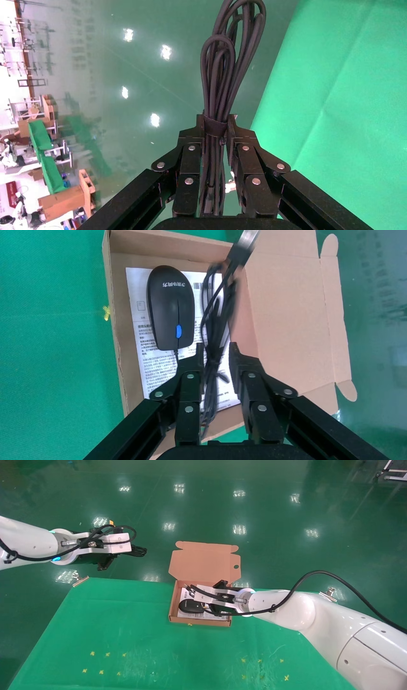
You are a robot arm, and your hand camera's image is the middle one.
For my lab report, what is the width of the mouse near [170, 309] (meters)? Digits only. 0.055
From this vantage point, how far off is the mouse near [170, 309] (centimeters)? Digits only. 24.1
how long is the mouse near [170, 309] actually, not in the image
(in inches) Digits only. 4.0
